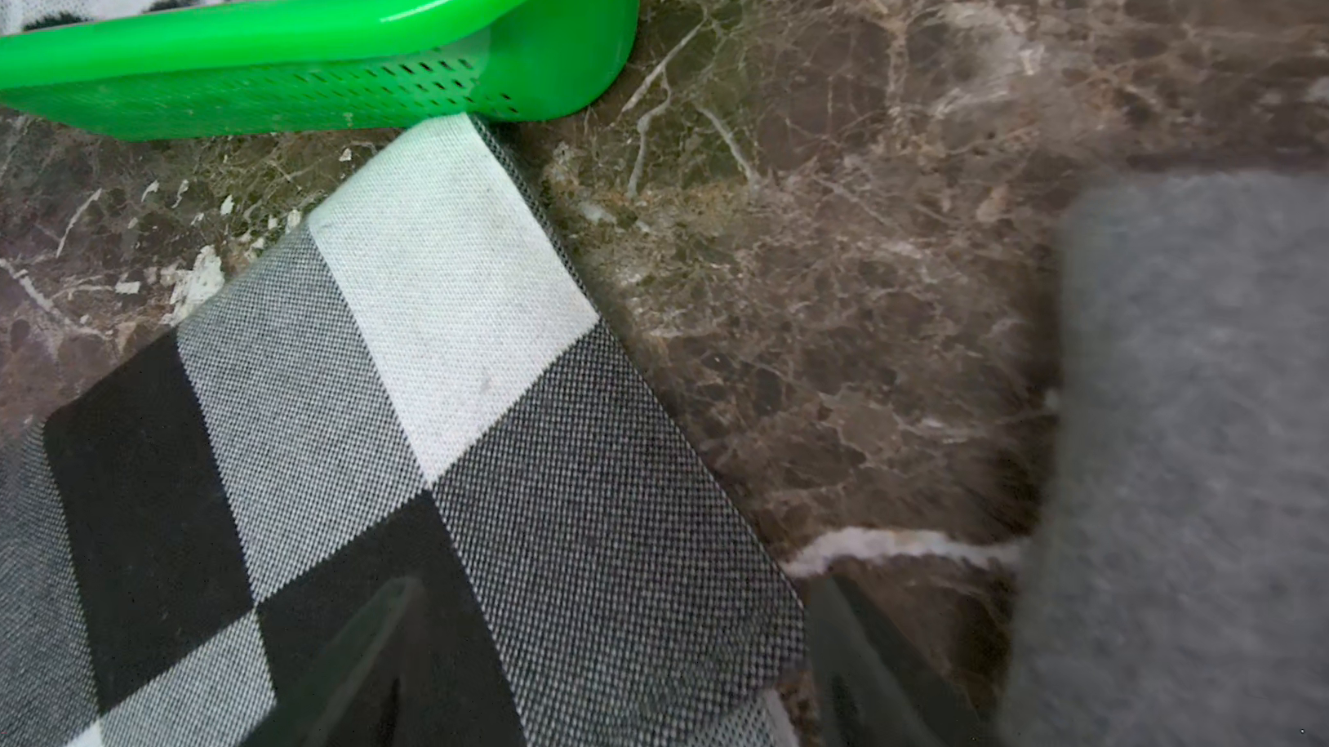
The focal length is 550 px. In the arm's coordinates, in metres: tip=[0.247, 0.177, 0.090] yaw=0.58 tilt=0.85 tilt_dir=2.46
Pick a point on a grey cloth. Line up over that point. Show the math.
Grey cloth: at (1220, 451)
Spot straight below the gripper: (679, 576)
Gap right in the picture ≈ 0.115 m
Gap up in the picture ≈ 0.028 m
Picture right, in the arm's axes = (cos(yaw), sin(yaw)) = (cos(0.58), sin(0.58)) = (0.836, 0.548)
Picture up, in the arm's axes = (-sin(yaw), cos(yaw)) = (-0.548, 0.836)
Move = gap right · picture right + gap up · picture up = 0.115 · (0.836, 0.548) + 0.028 · (-0.548, 0.836) = (0.081, 0.086) m
Target = tip + move = (0.247, 0.177) + (0.081, 0.086) = (0.328, 0.263) m
Length of the move = √(0.081² + 0.086²) = 0.118 m
Lined up already (within 0.02 m)? 0.118 ≥ 0.02, so no
